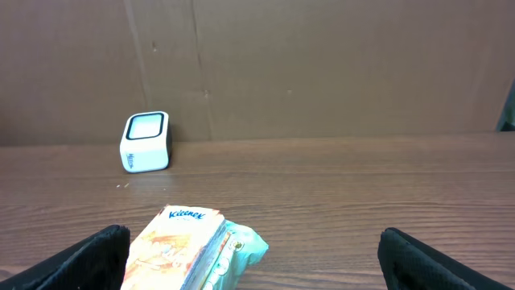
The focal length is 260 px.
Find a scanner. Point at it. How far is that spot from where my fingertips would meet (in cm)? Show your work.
Where the fingertips would meet: pixel (254, 240), depth ≈ 9.5 cm
Scanner: pixel (145, 141), depth ≈ 50.7 cm
Ahead = object depth − fingertip depth = 50.7 − 9.5 = 41.2 cm
Right of the fingertips ≈ -21.4 cm
Down from the fingertips ≈ -4.0 cm
Straight-line distance = √(ahead² + right² + down²) = √(41.2² + (-21.4)² + (-4.0)²) = 46.6 cm
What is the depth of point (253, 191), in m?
0.440
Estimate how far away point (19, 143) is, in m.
0.715
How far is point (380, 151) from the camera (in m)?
0.541
